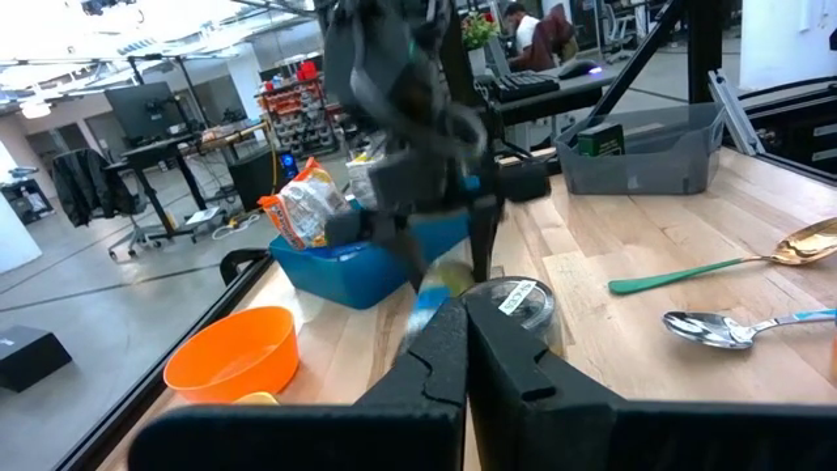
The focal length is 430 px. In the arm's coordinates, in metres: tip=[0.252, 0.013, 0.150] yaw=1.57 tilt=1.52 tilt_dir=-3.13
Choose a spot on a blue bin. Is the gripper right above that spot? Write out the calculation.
Blue bin: at (353, 274)
Going straight down, the gripper lands: below the picture
Error right in the picture: about -0.123 m
Error up in the picture: about 0.315 m
Picture right, in the arm's axes = (cos(yaw), sin(yaw)) = (cos(1.57), sin(1.57)) = (0.001, 1.000)
Picture up, in the arm's axes = (-sin(yaw), cos(yaw)) = (-1.000, 0.001)
Move = error right * picture right + error up * picture up = -0.123 * (0.001, 1.000) + 0.315 * (-1.000, 0.001) = (-0.315, -0.123) m
Goal = tip + move = (0.252, 0.013) + (-0.315, -0.123) = (-0.063, -0.110) m
Distance to move = sqrt((-0.315)^2 + (-0.123)^2) = 0.338 m
Lined up (within 0.02 m)? 0.338 >= 0.02, so no
